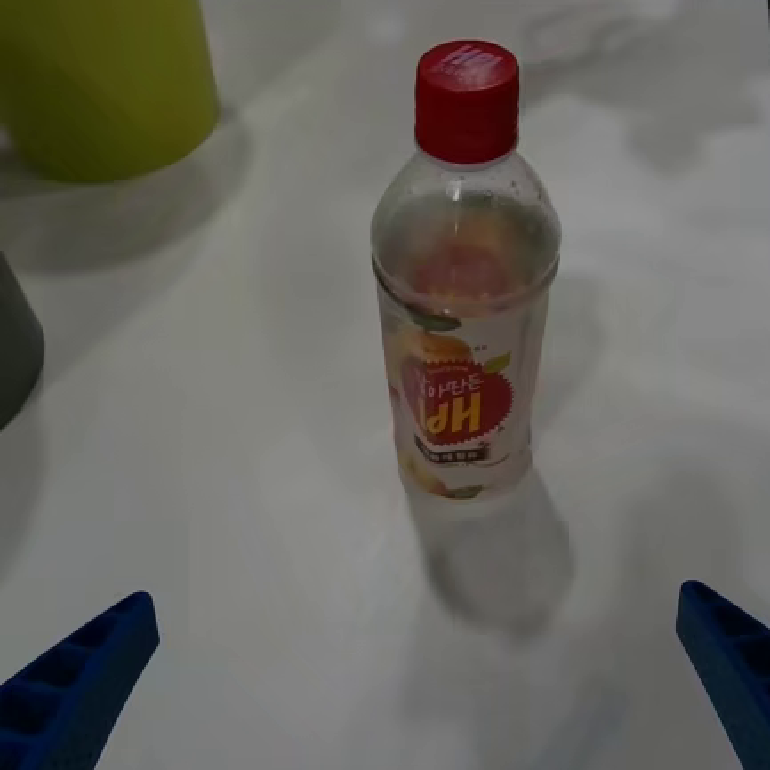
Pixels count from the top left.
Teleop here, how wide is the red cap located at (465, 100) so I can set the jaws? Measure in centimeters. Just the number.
2.9
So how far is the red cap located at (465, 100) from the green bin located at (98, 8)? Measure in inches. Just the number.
13.6
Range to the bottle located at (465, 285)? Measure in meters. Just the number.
0.229
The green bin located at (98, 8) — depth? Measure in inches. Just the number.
16.4
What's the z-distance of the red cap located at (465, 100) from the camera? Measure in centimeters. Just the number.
19.2
